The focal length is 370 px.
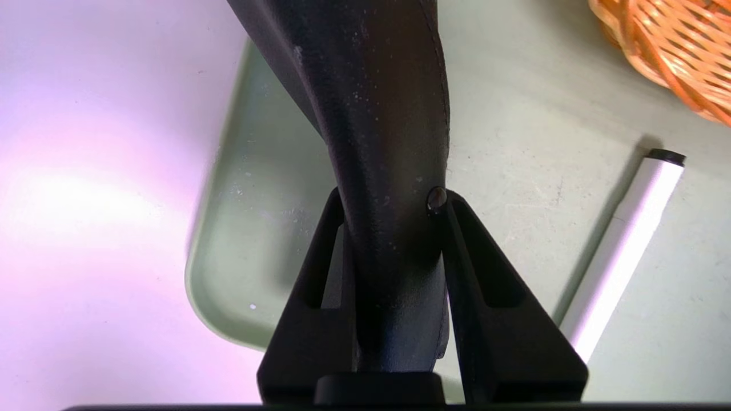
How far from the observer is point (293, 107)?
0.17m

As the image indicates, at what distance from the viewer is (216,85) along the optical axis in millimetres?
165

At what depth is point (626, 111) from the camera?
17.2cm

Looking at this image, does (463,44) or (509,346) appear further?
(463,44)

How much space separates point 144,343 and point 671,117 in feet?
0.95

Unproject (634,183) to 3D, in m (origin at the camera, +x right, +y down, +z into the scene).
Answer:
(0.129, -0.012, 0.175)

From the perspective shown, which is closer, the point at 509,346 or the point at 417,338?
the point at 509,346

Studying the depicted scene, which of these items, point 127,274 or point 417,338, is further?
point 127,274

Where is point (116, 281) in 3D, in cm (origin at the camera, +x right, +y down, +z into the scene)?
(-12.7, 3.8, 18.7)

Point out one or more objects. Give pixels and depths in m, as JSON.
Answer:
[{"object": "black case", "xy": [389, 114], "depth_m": 0.080}]

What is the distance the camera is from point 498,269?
0.09m

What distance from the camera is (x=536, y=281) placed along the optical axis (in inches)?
7.55

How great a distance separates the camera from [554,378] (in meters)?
0.07

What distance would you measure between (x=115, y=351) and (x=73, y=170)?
0.321ft

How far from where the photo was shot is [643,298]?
197 mm

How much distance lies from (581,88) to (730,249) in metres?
0.12

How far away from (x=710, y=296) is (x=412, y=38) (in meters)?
0.23

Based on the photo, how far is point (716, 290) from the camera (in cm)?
19.7
